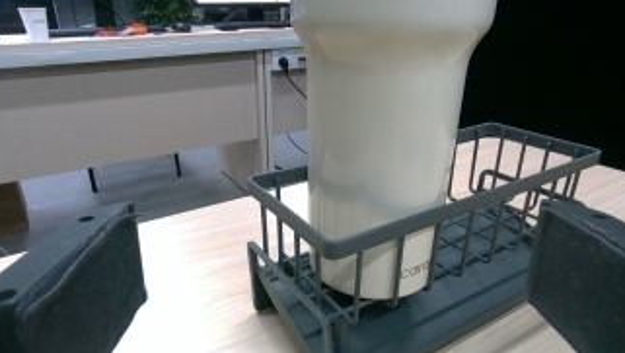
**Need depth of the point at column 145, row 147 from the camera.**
1488 mm

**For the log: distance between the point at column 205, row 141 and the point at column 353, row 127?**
1472 mm

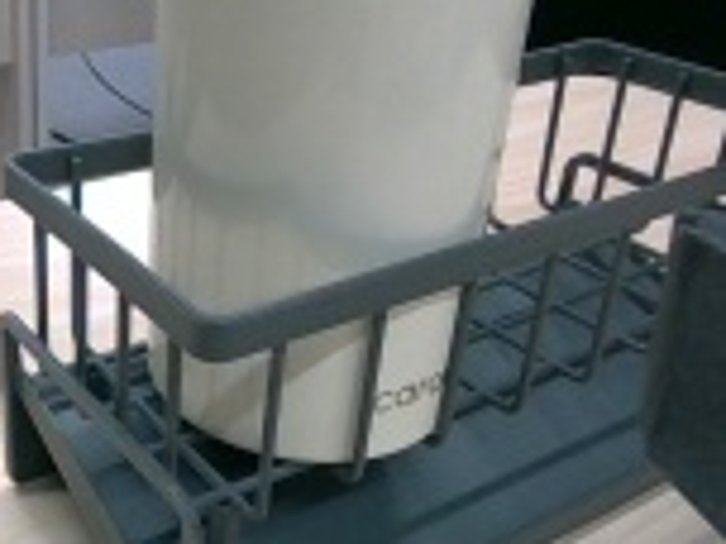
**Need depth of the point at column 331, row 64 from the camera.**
200 mm

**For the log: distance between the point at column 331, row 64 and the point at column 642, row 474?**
181 mm

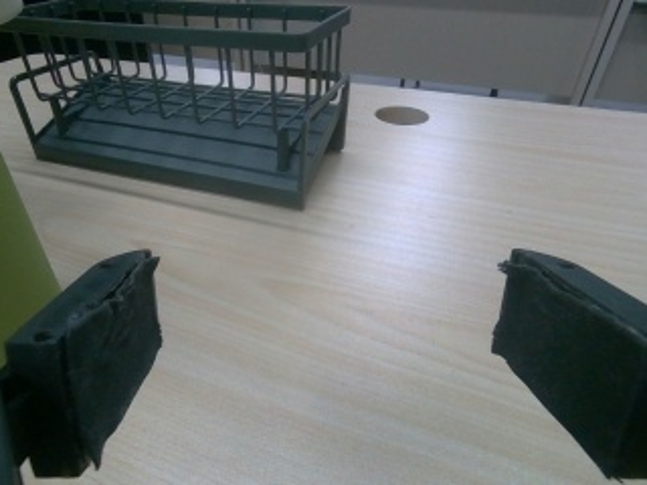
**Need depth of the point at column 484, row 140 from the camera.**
387 mm

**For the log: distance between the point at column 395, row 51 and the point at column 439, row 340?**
1504 mm

